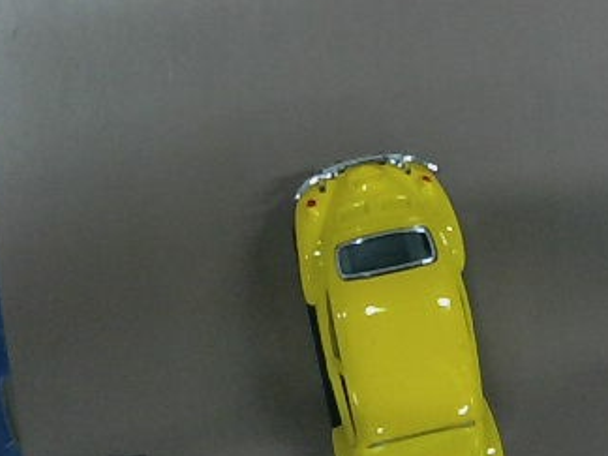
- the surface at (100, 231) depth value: 10 inches
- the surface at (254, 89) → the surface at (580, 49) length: 4 inches
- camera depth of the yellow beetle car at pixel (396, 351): 9 inches
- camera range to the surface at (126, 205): 10 inches
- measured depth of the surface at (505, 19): 10 inches
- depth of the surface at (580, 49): 10 inches
